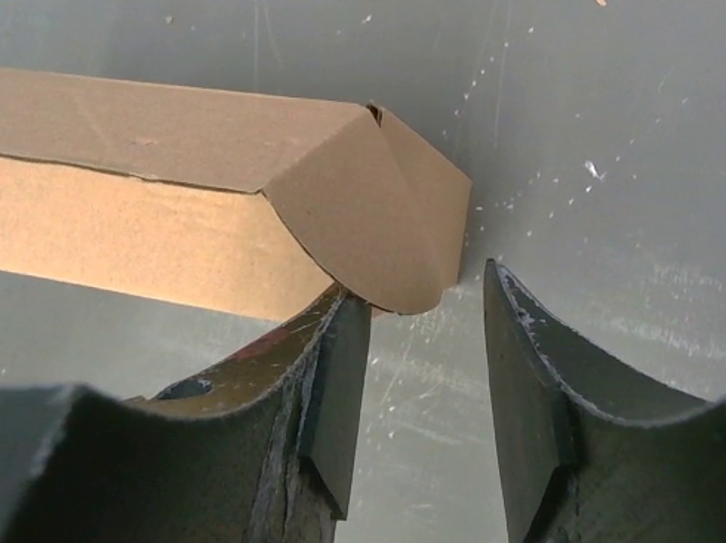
Laterally, the cardboard at (222, 200) lies away from the gripper tips by 5.3 centimeters left.
The gripper's remaining advance to be level with the cardboard at (222, 200) is 1.6 centimeters.
